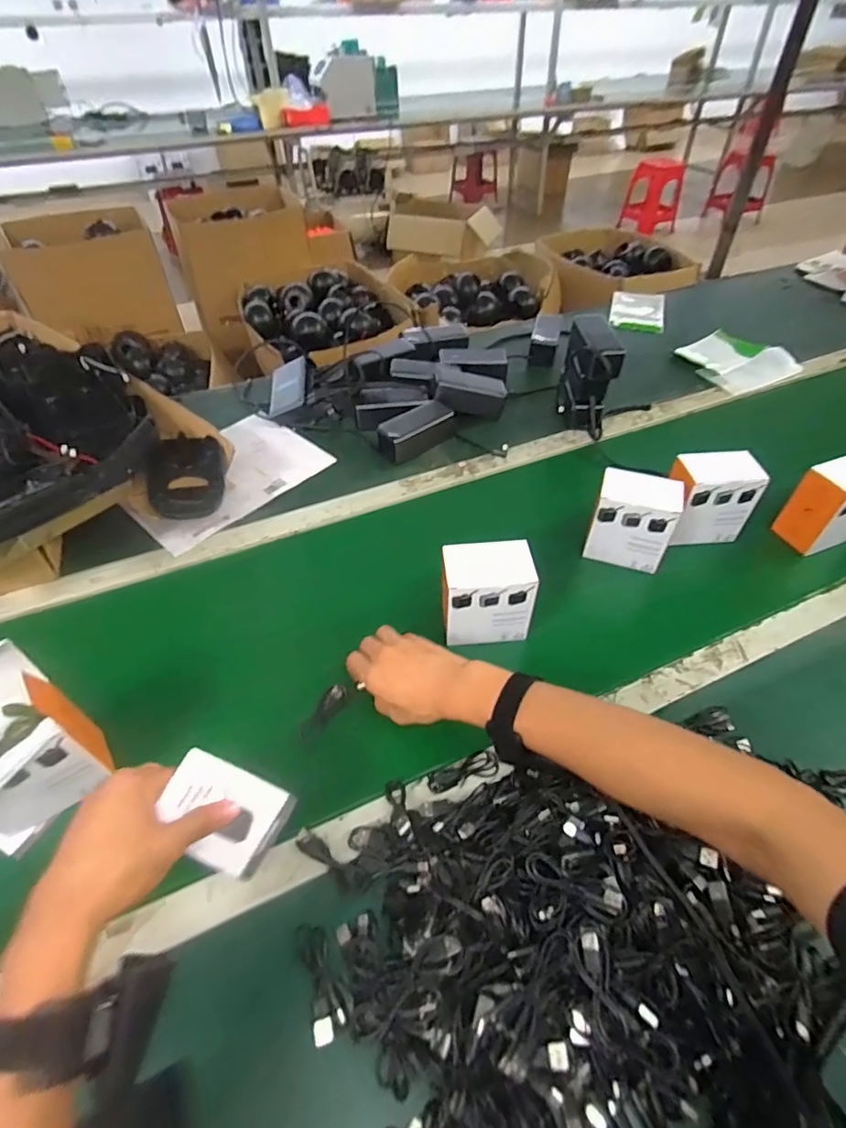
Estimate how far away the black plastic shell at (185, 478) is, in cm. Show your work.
Endpoints: (182, 434), (182, 521)
Real size ≈ 12.0 cm
Apparent size = 521 − 434 = 87 px
Focal length ≈ 530 px
Depth = focal length × real size ÷ apparent size = 530 × 12.0 ÷ 87 = 73.1 cm
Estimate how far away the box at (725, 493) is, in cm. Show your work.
Endpoints: (670, 478), (769, 478)
Real size ≈ 14.1 cm
Apparent size = 769 − 670 = 99 px
Depth = focal length × real size ÷ apparent size = 530 × 14.1 ÷ 99 = 75.5 cm
